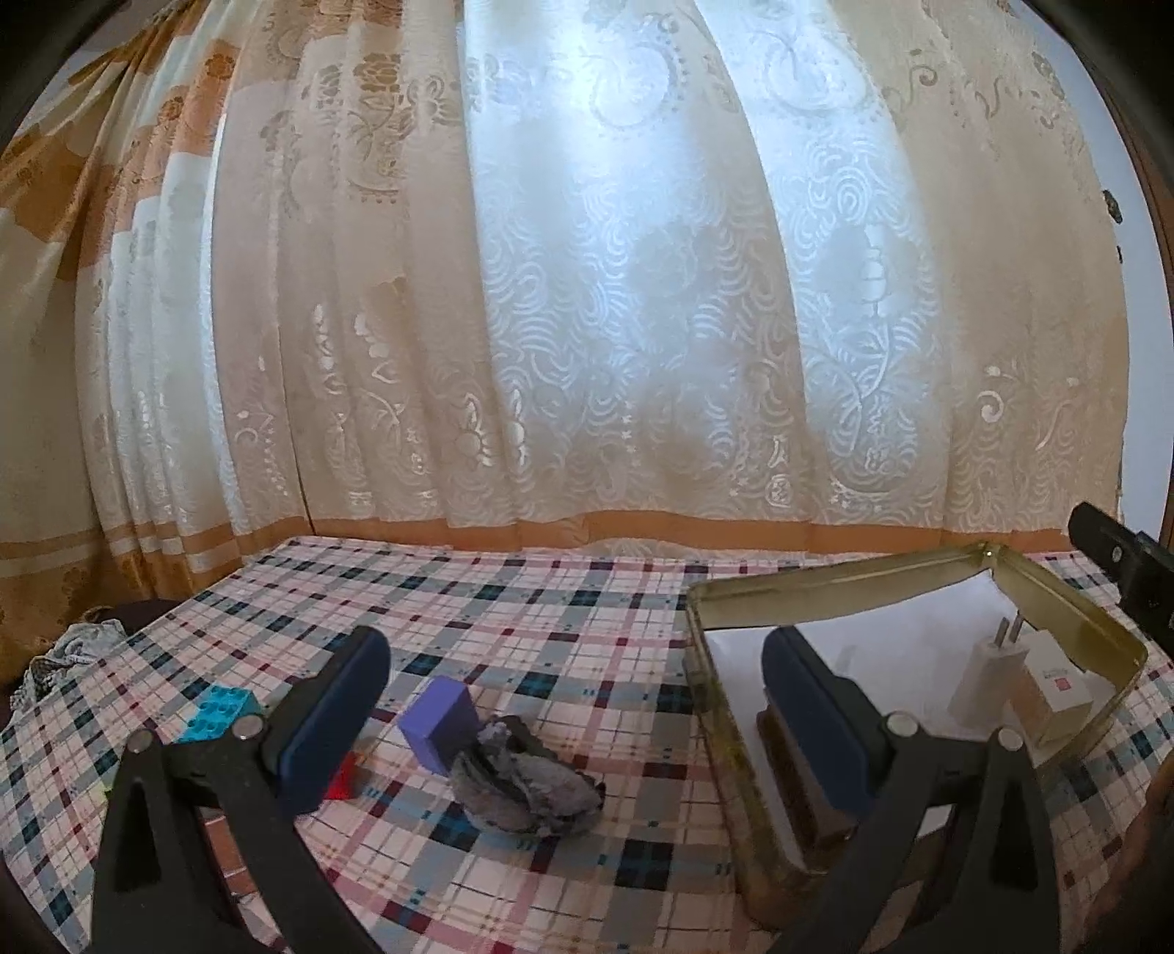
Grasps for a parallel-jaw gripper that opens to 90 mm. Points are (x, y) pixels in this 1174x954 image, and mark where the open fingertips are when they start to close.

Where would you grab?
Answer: [[454, 835], [573, 757]]

